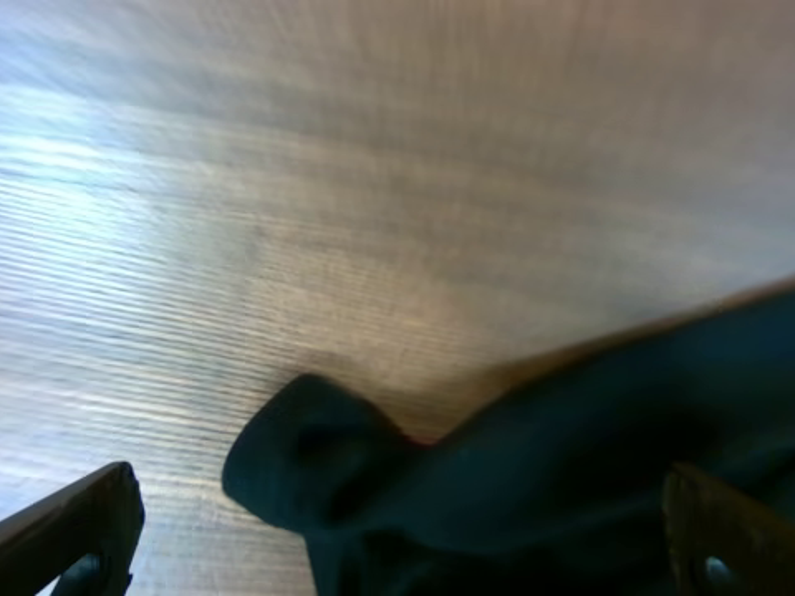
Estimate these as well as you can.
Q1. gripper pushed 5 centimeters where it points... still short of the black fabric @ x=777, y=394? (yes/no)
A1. Yes.

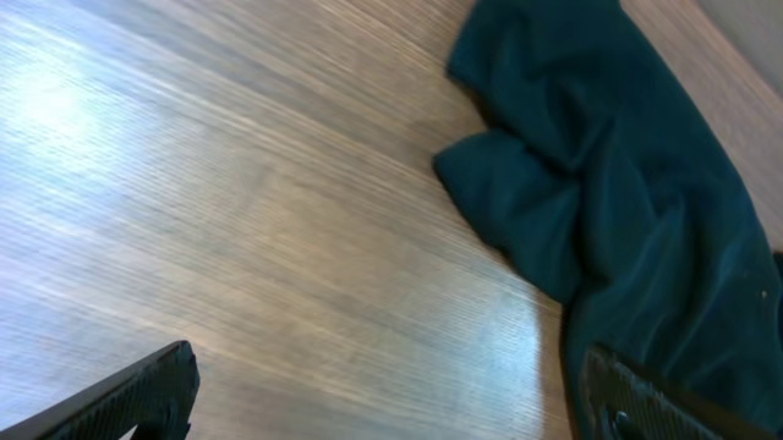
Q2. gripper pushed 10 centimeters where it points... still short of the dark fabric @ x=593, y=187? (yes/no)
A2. Yes.

